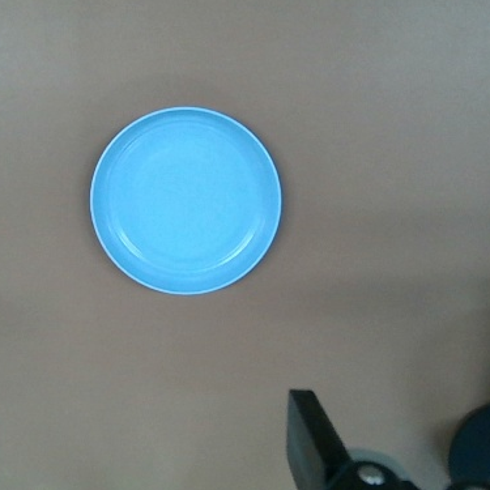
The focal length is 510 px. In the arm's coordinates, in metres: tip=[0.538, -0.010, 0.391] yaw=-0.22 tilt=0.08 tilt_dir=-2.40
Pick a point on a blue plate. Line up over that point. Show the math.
Blue plate: pixel (187, 188)
Spot straight below the gripper: (179, 207)
Error right in the picture: about 0.008 m
Error up in the picture: about 0.020 m
Picture right, in the arm's axes = (cos(yaw), sin(yaw)) = (cos(-0.22), sin(-0.22)) = (0.976, -0.218)
Picture up, in the arm's axes = (-sin(yaw), cos(yaw)) = (0.218, 0.976)
Move = error right * picture right + error up * picture up = 0.008 * (0.976, -0.218) + 0.020 * (0.218, 0.976) = (0.012, 0.018) m
Goal = tip + move = (0.538, -0.010) + (0.012, 0.018) = (0.550, 0.008) m
Length of the move = sqrt(0.012^2 + 0.018^2) = 0.022 m
Lined up already (within 0.02 m)? 0.022 >= 0.02, so no
